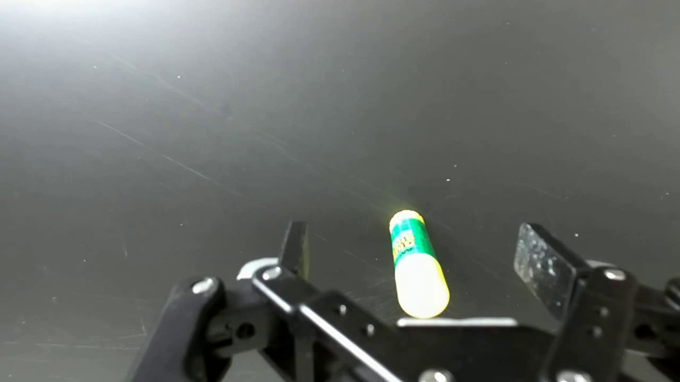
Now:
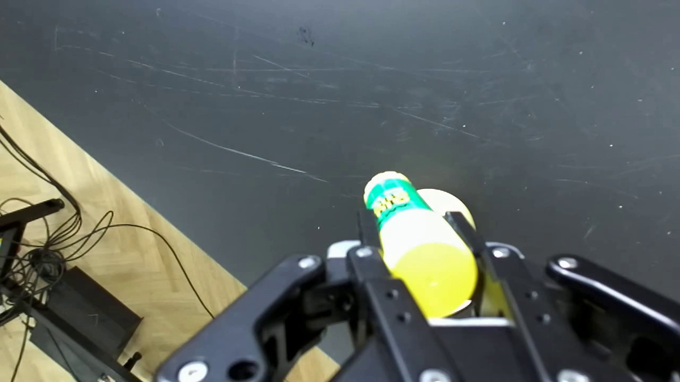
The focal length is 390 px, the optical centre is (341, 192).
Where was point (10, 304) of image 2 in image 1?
out of view
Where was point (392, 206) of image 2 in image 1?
moved
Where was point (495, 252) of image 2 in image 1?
on the gripper
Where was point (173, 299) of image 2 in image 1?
out of view
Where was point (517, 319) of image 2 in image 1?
on the gripper
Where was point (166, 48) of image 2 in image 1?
[71, 327]
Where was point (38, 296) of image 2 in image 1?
out of view
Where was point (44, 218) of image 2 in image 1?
out of view
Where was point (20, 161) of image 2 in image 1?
out of view
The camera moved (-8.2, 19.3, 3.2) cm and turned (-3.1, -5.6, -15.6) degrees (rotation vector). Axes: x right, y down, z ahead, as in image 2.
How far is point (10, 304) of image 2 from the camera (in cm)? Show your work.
Same point in image 1: out of view, so can't triangulate
Depth by eye ≈ 146.8 cm
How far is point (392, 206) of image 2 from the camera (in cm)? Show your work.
Same point in image 1: it moved, so can't triangulate
Depth by eye ≈ 16.1 cm
